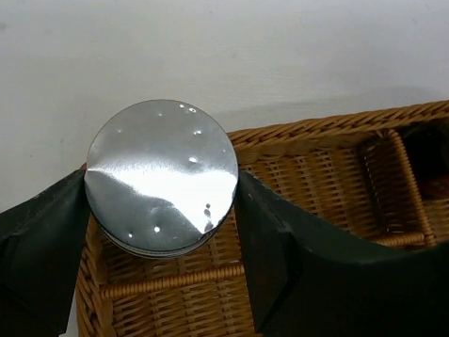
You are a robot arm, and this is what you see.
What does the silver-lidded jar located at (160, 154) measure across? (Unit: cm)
5.5 centimetres.
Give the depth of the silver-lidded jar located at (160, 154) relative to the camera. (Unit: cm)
13.3 centimetres.
